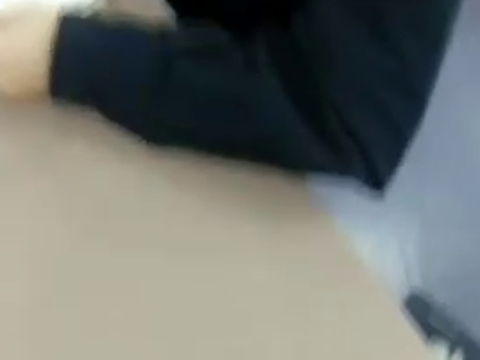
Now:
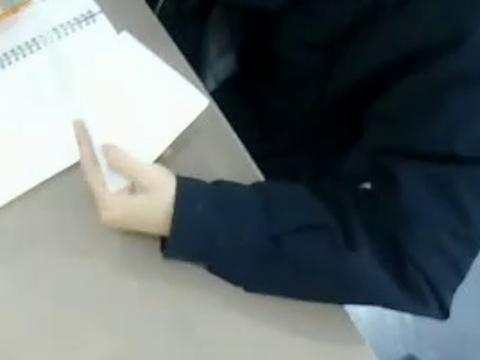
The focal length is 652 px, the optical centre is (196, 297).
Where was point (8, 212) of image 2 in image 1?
out of view
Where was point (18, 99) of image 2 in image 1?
out of view
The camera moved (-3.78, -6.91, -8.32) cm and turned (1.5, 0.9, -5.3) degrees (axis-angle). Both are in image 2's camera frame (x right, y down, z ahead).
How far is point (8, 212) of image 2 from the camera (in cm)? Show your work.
In image 1: out of view, so can't triangulate
Depth by eye ~ 59.1 cm
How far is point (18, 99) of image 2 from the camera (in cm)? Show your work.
In image 1: out of view, so can't triangulate
Depth by eye ~ 61.5 cm
